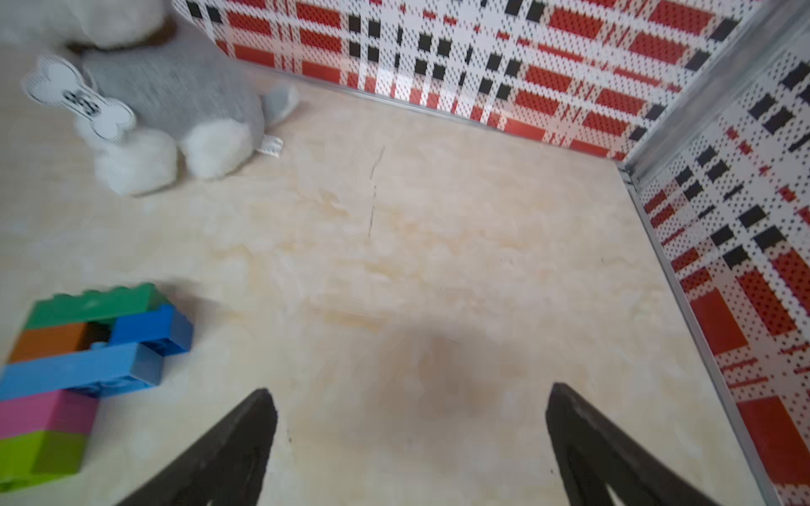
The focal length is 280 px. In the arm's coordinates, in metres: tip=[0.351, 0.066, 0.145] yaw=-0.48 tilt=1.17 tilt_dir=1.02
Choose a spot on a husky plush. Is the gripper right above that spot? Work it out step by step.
Husky plush: pixel (176, 95)
Spot straight below the gripper: (376, 460)
Error right in the image ≈ -0.196 m
Error up in the image ≈ 0.224 m
Image right, in the arm's axes = (cos(yaw), sin(yaw)) = (cos(-0.48), sin(-0.48)) = (0.887, -0.462)
Image up, in the arm's axes = (-sin(yaw), cos(yaw)) = (0.462, 0.887)
Move = error right · image right + error up · image up = -0.196 · (0.887, -0.462) + 0.224 · (0.462, 0.887) = (-0.070, 0.289) m
New position = tip + move = (0.351, 0.066) + (-0.070, 0.289) = (0.281, 0.355) m
Distance to move = √((-0.070)² + 0.289²) = 0.297 m
Lined up (within 0.02 m)? 0.297 ≥ 0.02, so no
